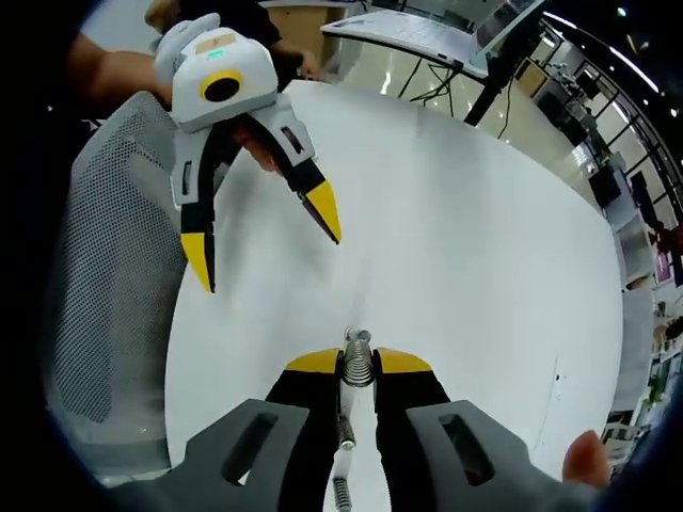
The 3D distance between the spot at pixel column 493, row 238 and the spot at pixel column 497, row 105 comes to 3.184 meters.
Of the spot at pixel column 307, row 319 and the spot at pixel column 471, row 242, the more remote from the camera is the spot at pixel column 471, row 242.
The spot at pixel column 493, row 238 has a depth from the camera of 0.283 meters.
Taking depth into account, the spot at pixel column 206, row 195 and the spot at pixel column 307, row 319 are 0.146 meters apart.
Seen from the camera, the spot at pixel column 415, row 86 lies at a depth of 1.637 meters.
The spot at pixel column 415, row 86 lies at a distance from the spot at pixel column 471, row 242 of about 2.107 meters.
